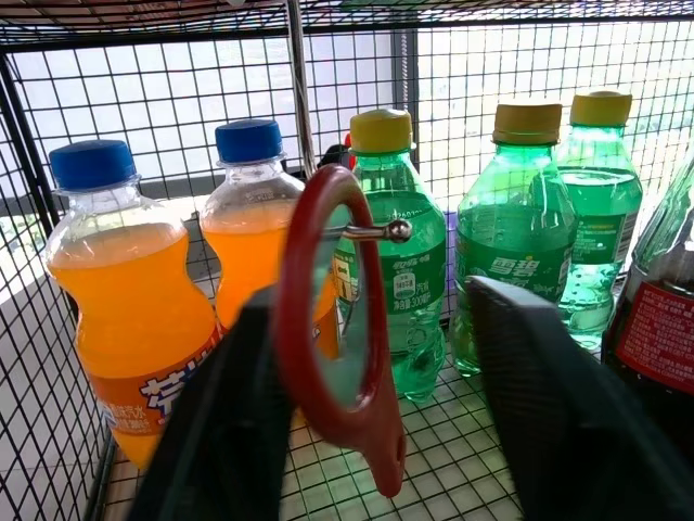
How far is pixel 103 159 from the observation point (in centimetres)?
16.9

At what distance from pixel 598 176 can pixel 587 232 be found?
0.109 ft

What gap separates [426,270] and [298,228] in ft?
0.532

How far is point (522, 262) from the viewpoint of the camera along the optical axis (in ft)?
0.725

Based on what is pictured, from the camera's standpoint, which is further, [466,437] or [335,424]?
[466,437]

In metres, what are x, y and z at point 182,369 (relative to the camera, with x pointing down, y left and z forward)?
(0.049, 0.077, 0.198)

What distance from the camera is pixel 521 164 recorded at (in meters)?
0.217

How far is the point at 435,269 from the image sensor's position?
22.2 cm

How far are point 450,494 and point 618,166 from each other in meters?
0.205

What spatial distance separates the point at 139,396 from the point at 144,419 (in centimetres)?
1.3

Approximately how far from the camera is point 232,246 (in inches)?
7.80

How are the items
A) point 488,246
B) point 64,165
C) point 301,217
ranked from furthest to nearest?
1. point 488,246
2. point 64,165
3. point 301,217

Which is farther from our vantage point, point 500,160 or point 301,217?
point 500,160

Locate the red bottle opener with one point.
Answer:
(331, 316)

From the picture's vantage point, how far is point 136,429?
0.660 ft

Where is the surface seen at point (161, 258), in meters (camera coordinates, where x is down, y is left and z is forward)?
(-0.002, 0.081, 0.184)

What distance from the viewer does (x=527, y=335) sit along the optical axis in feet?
0.238

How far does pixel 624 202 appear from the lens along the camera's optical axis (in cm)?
24.9
